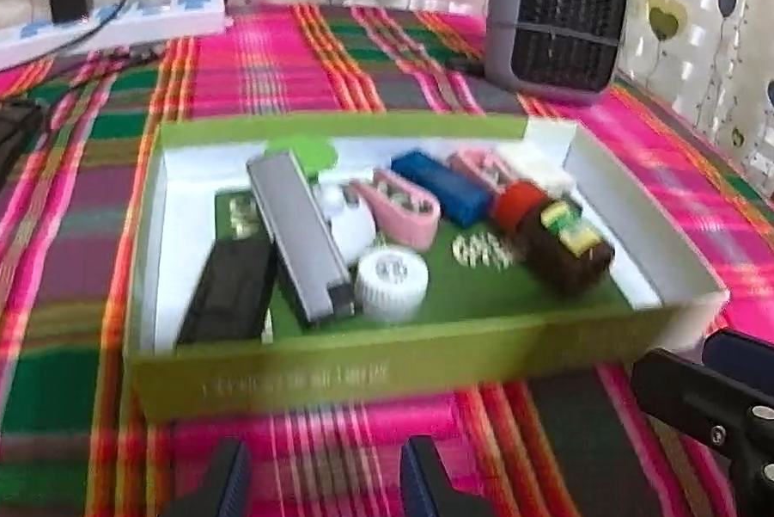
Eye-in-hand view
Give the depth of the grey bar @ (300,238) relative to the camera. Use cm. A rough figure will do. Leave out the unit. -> 20
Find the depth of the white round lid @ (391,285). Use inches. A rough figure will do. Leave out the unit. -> 8
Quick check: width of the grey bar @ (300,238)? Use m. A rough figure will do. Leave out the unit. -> 0.02
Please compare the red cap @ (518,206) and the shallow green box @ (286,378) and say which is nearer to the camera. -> shallow green box
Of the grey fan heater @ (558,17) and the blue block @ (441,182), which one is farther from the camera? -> grey fan heater
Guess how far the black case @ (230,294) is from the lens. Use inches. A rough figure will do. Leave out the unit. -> 7
